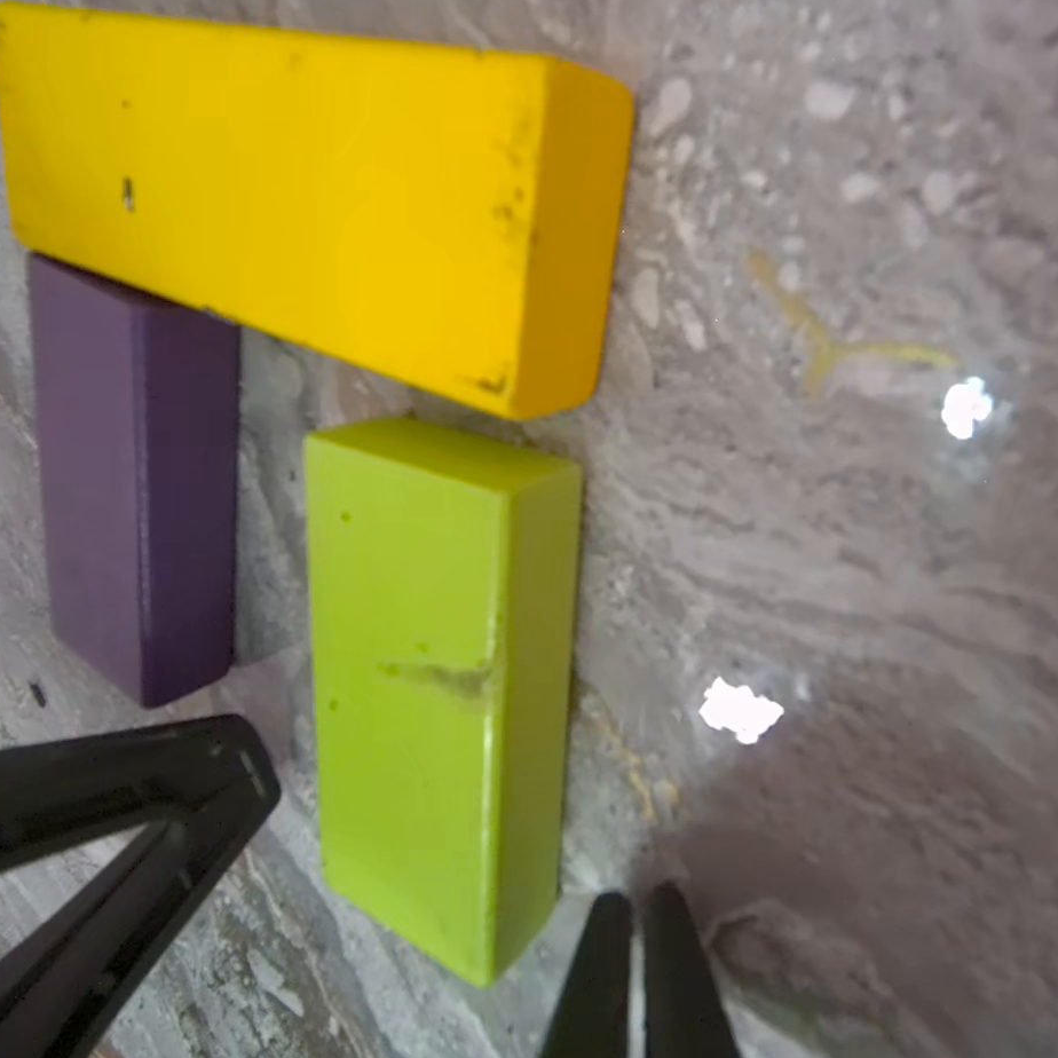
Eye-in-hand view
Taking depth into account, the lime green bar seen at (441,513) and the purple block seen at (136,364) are 5.3 centimetres apart.
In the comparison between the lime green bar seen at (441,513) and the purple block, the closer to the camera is the lime green bar.
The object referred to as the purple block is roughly 6.0 centimetres long.
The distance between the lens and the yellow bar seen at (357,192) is 7.6 centimetres.
